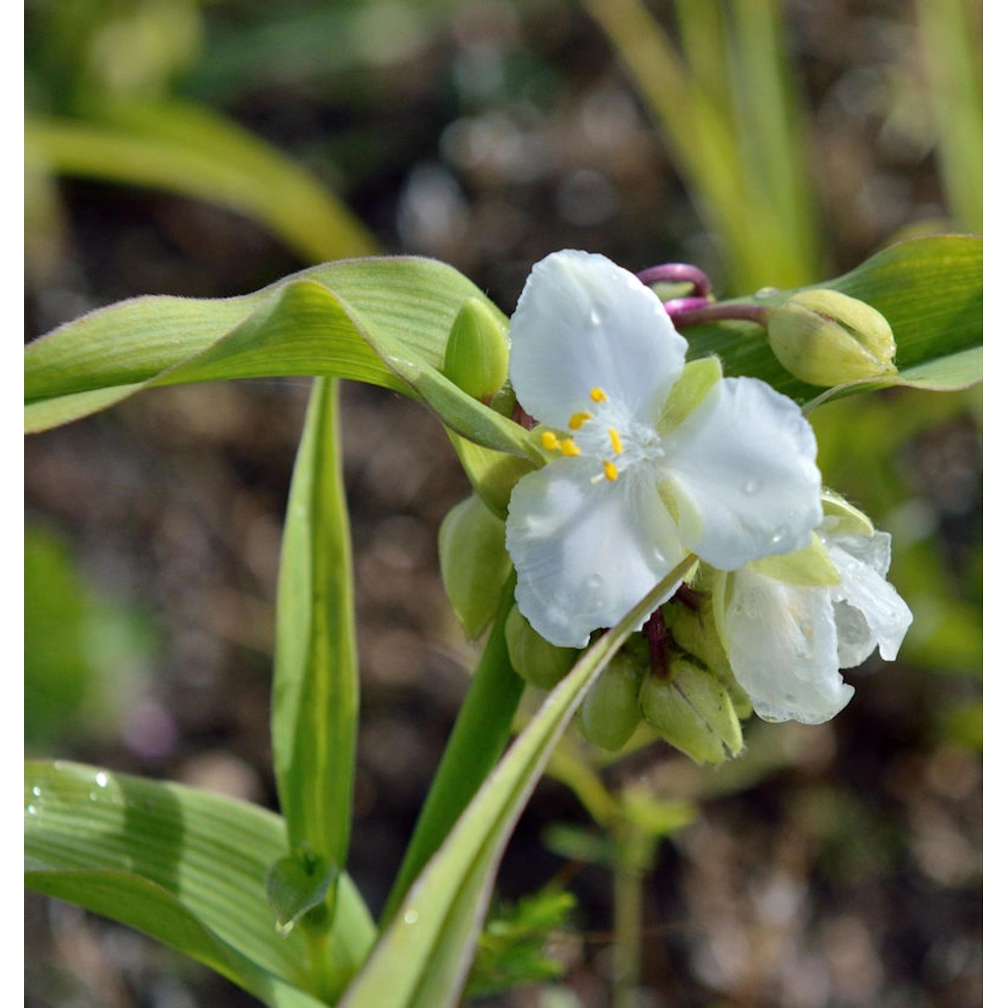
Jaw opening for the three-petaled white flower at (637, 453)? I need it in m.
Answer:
0.037m
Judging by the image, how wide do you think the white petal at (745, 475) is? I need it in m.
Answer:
0.019m
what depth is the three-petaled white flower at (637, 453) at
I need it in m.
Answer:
0.174m
